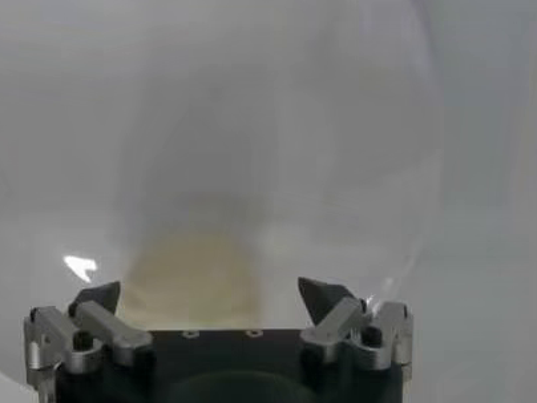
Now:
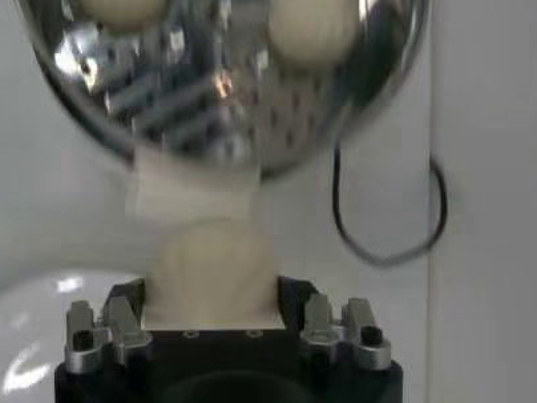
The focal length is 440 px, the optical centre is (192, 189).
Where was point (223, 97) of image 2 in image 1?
out of view
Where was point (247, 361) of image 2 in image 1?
on the gripper
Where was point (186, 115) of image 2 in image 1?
out of view
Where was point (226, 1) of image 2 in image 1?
out of view
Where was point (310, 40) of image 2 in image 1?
out of view
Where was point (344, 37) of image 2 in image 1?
out of view
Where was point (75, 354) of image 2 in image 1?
on the gripper
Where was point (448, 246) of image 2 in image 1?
out of view
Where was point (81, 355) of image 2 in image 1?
on the gripper
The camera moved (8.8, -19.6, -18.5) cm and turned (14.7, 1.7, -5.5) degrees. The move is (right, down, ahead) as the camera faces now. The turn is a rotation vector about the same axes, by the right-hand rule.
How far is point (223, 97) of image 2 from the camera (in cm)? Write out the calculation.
Same point in image 1: out of view, so can't triangulate
Depth by eye ≈ 36.1 cm
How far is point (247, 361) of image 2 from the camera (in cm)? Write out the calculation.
Same point in image 1: it moves with the camera, so can't triangulate
Depth by eye ≈ 14.6 cm
